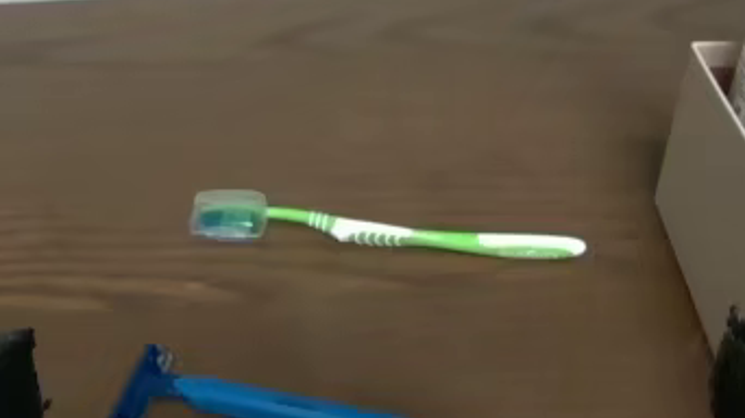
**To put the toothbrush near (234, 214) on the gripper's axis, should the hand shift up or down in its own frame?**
down

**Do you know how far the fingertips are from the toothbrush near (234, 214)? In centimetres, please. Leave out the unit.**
26.0

